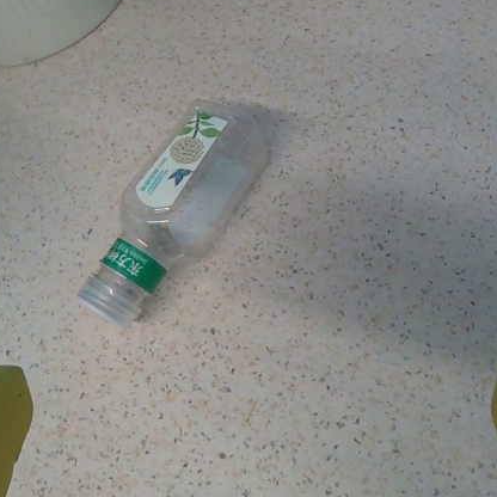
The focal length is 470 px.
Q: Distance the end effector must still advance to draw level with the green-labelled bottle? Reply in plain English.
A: 20.8 centimeters along the approach axis.
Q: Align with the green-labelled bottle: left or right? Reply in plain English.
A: Left.
